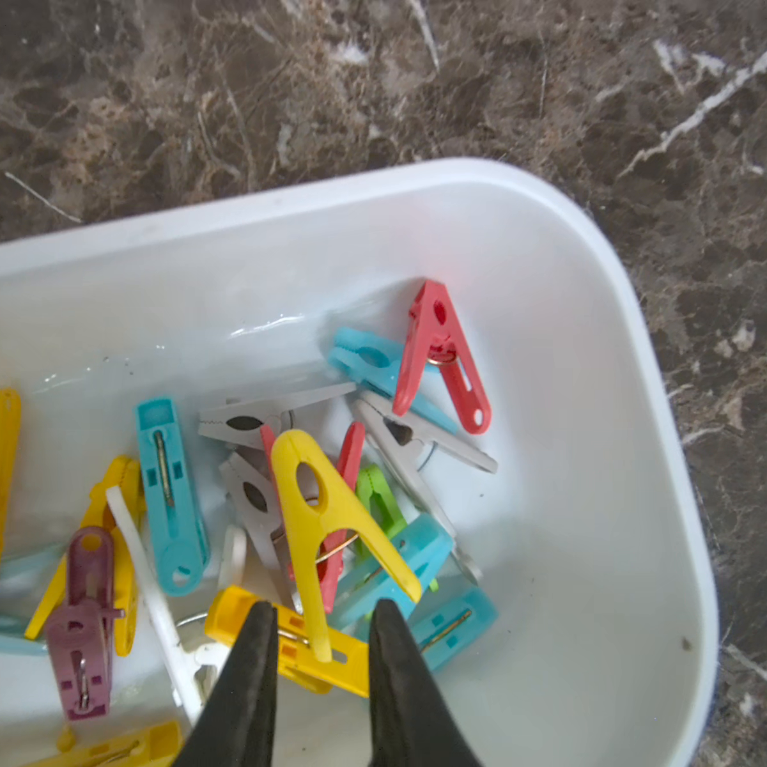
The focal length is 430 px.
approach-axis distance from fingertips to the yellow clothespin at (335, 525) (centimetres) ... 2.7
